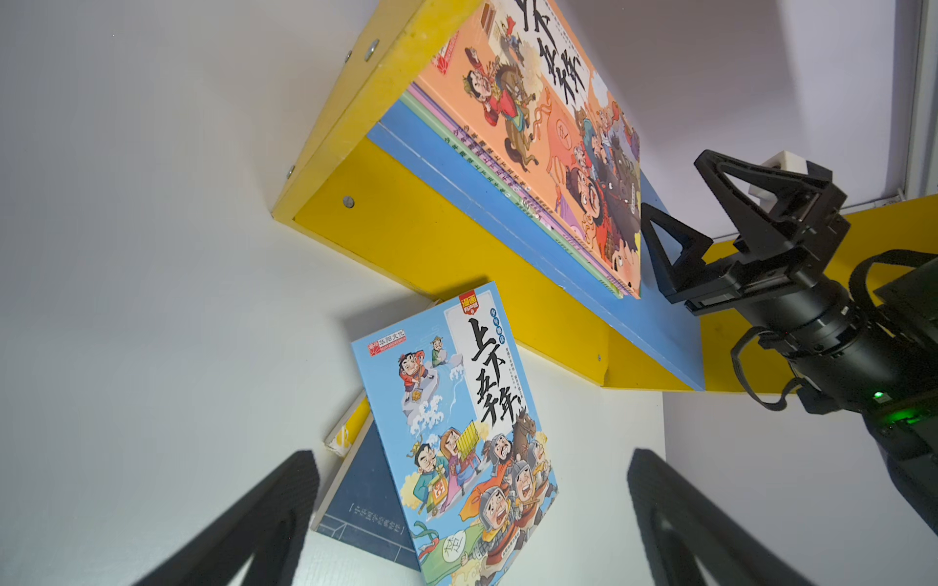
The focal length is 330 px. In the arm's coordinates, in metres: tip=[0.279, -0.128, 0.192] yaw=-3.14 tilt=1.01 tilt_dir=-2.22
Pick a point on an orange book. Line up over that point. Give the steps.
Orange book: at (553, 127)
Where the gripper would land: (284, 416)
Gap right in the picture ≈ 0.090 m
Gap up in the picture ≈ 0.171 m
Picture right, in the arm's axes = (cos(yaw), sin(yaw)) = (cos(-3.14), sin(-3.14)) = (-1.000, -0.002)
Picture up, in the arm's axes = (-sin(yaw), cos(yaw)) = (0.002, -1.000)
Move = gap right * picture right + gap up * picture up = 0.090 * (-1.000, -0.002) + 0.171 * (0.002, -1.000) = (-0.090, -0.171) m
Goal = tip + move = (0.279, -0.128) + (-0.090, -0.171) = (0.189, -0.299) m
Length of the move = sqrt((-0.090)^2 + (-0.171)^2) = 0.193 m
Lined up before the move (within 0.02 m)? 0.193 >= 0.02, so no
